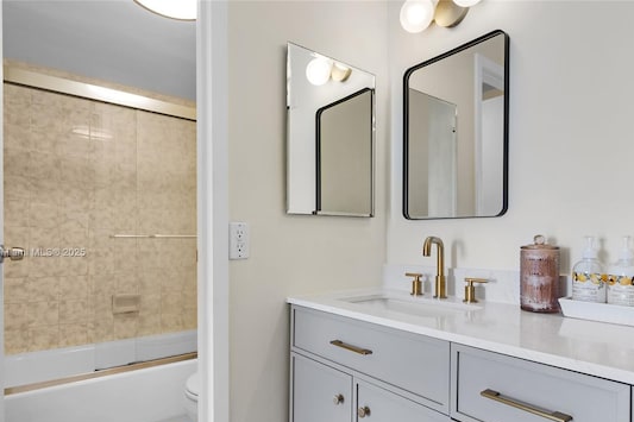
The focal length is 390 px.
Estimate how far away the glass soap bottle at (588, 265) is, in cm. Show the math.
Endpoints: (588, 236), (588, 301)
Real size ≈ 19.0 cm
Size in the image = 301 - 236 = 65 px
Distance = focal length × real size / size in the image = 390 × 19.0 / 65 = 114.0 cm
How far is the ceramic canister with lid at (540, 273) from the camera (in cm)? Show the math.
Endpoints: (539, 234), (538, 312)
Real size ≈ 24.7 cm
Size in the image = √((539 - 538)² + (312 - 234)²) = 78 px
Distance = focal length × real size / size in the image = 390 × 24.7 / 78 = 123.5 cm
